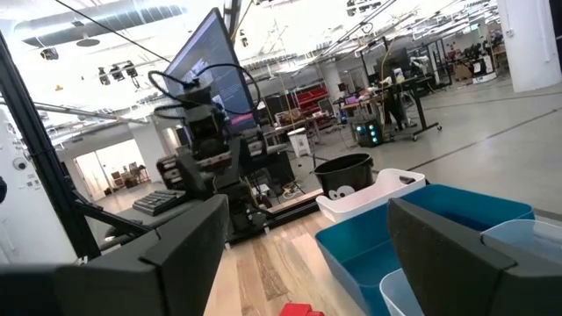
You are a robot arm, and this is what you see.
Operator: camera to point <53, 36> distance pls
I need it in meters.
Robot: 3.01 m
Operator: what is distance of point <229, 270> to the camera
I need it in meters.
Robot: 0.61 m
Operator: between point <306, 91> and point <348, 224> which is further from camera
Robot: Point <306, 91>
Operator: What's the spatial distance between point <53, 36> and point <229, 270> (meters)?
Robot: 3.67 m
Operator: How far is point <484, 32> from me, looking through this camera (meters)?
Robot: 5.53 m
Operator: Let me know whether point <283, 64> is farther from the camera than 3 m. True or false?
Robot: True
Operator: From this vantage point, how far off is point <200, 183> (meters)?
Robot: 0.44 m
